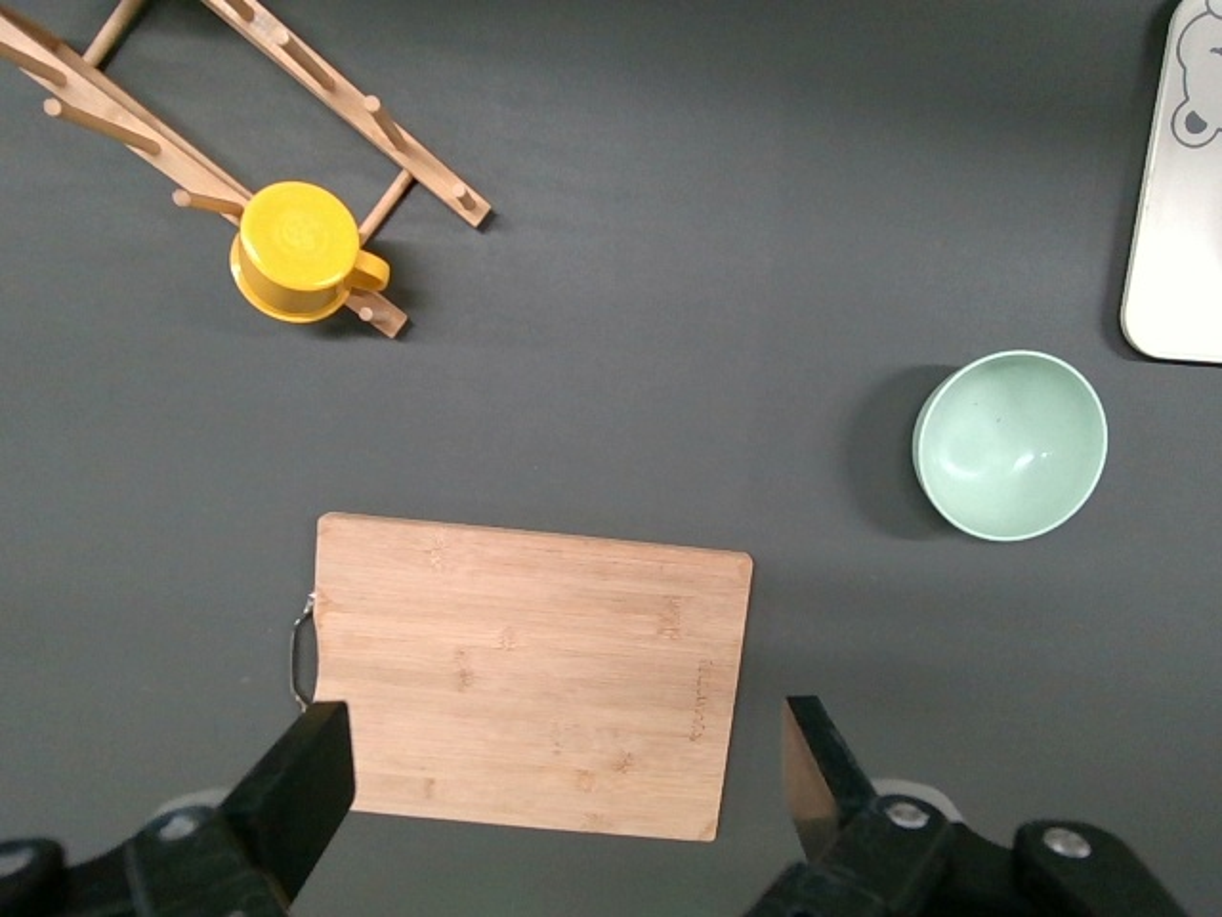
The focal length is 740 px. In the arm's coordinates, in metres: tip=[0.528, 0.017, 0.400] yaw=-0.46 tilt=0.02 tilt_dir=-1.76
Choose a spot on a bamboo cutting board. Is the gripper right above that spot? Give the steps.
Bamboo cutting board: at (531, 679)
Going straight down, the gripper lands at: (600, 489)
Gap right in the picture ≈ -0.058 m
Gap up in the picture ≈ -0.146 m
Picture right, in the arm's axes = (cos(yaw), sin(yaw)) = (cos(-0.46), sin(-0.46)) = (0.896, -0.444)
Picture up, in the arm's axes = (-sin(yaw), cos(yaw)) = (0.444, 0.896)
Move = gap right × picture right + gap up × picture up = -0.058 × (0.896, -0.444) + (-0.146) × (0.444, 0.896) = (-0.117, -0.105) m
Goal = tip + move = (0.528, 0.017) + (-0.117, -0.105) = (0.411, -0.088) m
Distance to move = √((-0.117)² + (-0.105)²) = 0.157 m
Lined up (within 0.02 m)? 0.157 ≥ 0.02, so no
